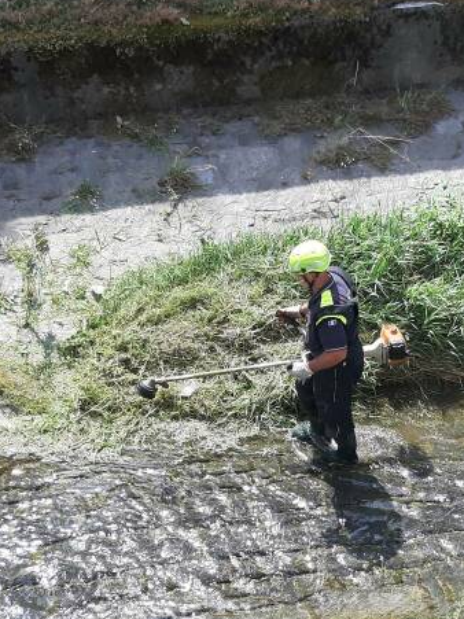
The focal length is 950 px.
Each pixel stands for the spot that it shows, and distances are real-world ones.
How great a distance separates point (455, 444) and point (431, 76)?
4.18m

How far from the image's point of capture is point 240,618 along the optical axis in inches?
197

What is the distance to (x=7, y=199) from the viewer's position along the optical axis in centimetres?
777

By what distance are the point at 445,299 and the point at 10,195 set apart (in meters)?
3.56

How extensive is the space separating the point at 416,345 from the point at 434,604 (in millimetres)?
2047

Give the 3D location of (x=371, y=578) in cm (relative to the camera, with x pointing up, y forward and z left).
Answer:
(-152, 526, -78)

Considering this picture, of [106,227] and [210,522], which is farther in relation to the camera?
[106,227]

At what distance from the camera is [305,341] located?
574 centimetres

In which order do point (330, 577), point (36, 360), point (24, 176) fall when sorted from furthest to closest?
point (24, 176) → point (36, 360) → point (330, 577)

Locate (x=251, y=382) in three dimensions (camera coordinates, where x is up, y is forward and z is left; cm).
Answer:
(-49, 637, -13)

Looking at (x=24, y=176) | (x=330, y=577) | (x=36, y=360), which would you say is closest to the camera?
(x=330, y=577)

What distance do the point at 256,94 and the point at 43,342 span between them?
11.1 ft

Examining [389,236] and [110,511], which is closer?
[110,511]

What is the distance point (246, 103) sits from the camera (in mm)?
8780

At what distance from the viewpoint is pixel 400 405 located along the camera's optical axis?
255 inches

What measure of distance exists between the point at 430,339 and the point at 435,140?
8.52 feet

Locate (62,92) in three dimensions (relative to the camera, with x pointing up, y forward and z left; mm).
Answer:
(1837, 8354, 1437)

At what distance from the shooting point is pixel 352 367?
221 inches

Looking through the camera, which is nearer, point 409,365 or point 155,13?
point 409,365

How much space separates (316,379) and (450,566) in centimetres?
133

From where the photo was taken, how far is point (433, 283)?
266 inches

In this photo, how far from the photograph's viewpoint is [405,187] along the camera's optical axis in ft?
26.4

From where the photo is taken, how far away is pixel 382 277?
6789 mm
